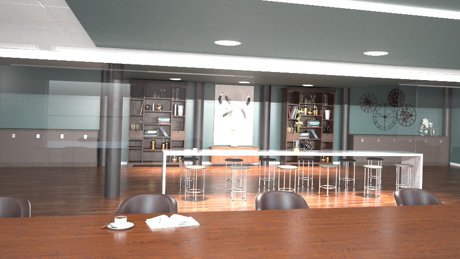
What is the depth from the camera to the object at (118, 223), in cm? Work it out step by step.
Opposite edges: (106, 226), (133, 223)
True span across the line of sight ≈ 15.5 cm
Apparent span = sqrt((133 - 106)^2 + (226 - 223)^2) = 27 px
Focal length ≈ 450 px
Distance = focal length * true span / apparent span = 450 * 15.5 / 27 = 258.3 cm
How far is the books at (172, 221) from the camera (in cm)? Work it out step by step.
Opposite edges: (145, 222), (194, 219)
True span across the line of sight ≈ 28.8 cm
Apparent span = sqrt((194 - 145)^2 + (222 - 219)^2) = 49 px
Distance = focal length * true span / apparent span = 450 * 28.8 / 49 = 264.5 cm
